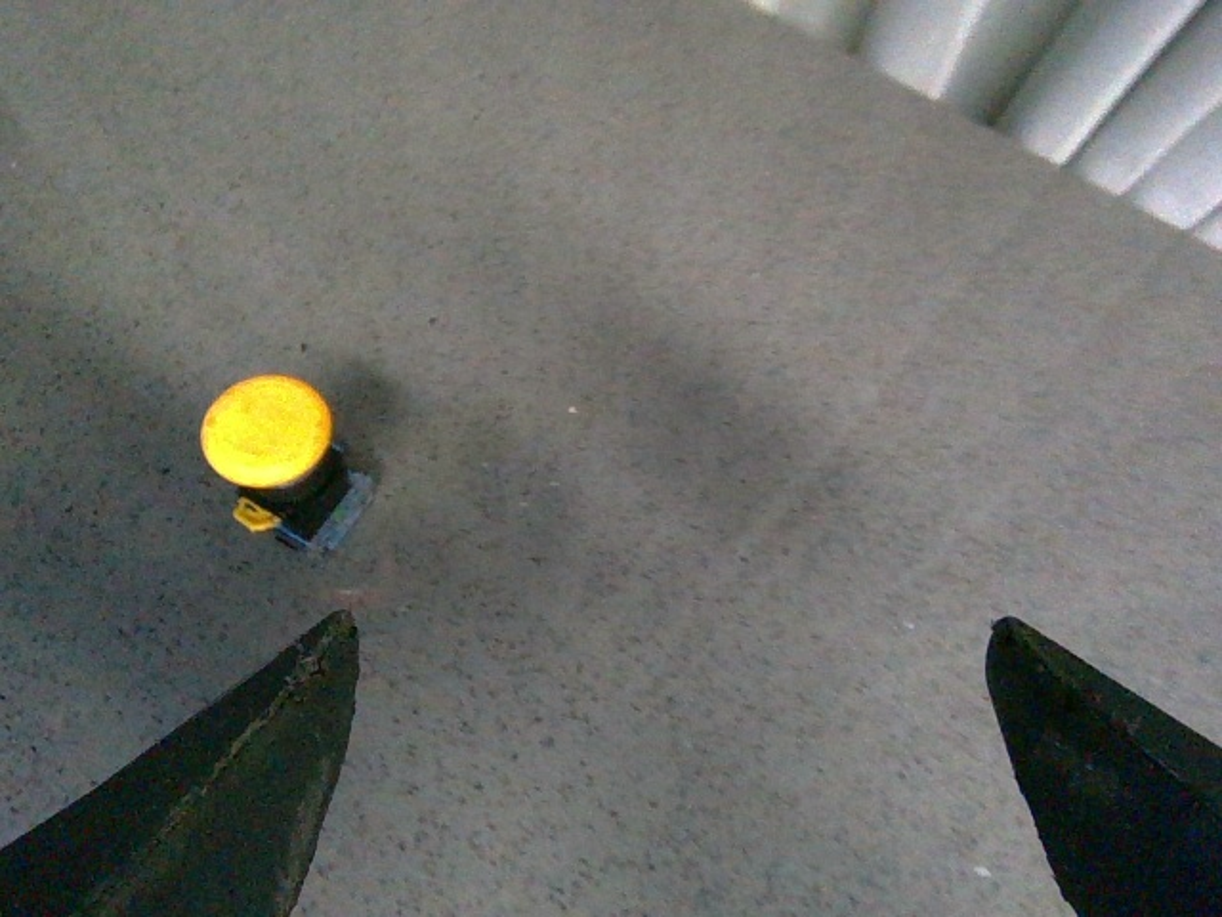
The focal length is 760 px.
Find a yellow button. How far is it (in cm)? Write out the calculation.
Pixel: (264, 434)
Edge pixels: (201, 431), (331, 431)
Apparent size = 331 − 201 = 130 px
Physical size ≈ 3.5 cm
Depth = focal length × physical size ÷ apparent size = 760 × 3.5 ÷ 130 = 20.5 cm
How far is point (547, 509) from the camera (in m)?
0.287
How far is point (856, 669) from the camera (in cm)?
27.5
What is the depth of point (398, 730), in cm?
24.9
